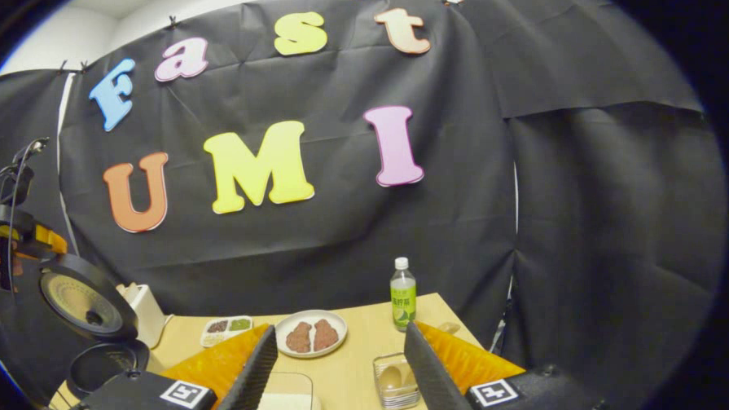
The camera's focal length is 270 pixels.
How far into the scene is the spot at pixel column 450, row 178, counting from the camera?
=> 92.0 centimetres from the camera.
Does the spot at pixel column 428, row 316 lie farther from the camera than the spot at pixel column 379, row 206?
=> No
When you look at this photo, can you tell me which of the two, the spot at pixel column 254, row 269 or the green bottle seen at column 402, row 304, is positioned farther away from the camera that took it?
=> That's the spot at pixel column 254, row 269.
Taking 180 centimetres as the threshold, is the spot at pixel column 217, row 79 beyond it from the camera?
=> No
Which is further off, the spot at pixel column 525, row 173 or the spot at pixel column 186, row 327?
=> I think the spot at pixel column 525, row 173.
